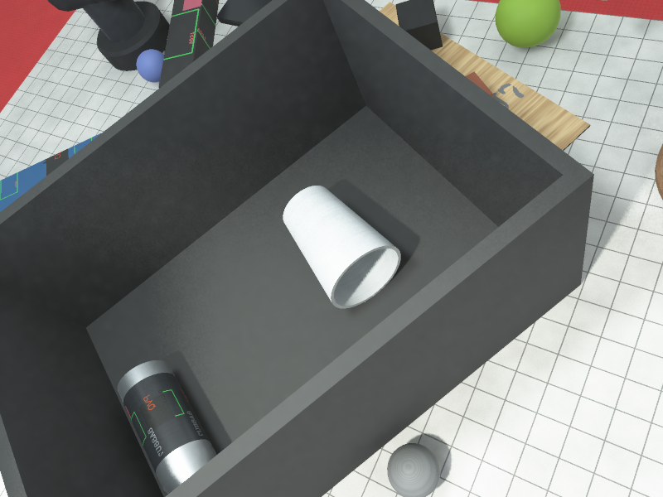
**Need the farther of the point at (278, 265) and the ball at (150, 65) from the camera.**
The ball at (150, 65)

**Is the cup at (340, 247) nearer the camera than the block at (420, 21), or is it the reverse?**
The cup

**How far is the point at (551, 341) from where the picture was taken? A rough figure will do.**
About 485mm

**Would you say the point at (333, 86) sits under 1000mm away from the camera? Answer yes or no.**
Yes

